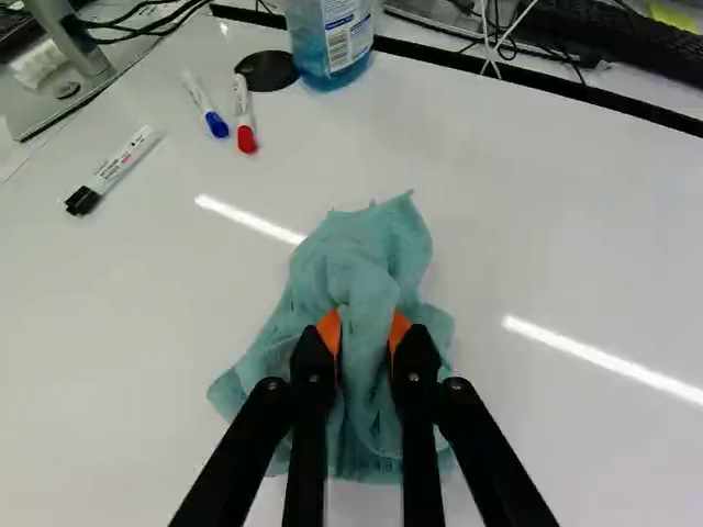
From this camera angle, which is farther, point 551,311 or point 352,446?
point 551,311

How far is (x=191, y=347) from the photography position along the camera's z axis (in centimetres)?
20.2

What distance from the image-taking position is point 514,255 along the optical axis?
0.234 m

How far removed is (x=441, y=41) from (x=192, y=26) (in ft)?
1.237

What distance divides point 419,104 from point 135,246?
339 mm

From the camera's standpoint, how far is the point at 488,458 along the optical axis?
0.092m

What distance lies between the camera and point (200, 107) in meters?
0.304

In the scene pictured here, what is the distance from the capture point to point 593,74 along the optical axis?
336 mm

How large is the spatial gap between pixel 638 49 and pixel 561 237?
12.99 inches

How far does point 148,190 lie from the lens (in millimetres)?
265

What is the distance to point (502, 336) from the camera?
0.205m

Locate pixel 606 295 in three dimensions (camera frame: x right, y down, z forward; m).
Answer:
(0.207, 0.019, 0.218)

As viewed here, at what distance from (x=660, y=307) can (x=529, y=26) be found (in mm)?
388

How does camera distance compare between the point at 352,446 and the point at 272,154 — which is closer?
the point at 352,446

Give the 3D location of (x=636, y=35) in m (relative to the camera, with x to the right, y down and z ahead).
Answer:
(0.359, -0.312, 0.319)

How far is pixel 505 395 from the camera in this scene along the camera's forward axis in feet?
0.615

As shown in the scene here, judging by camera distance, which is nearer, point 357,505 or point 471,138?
point 357,505
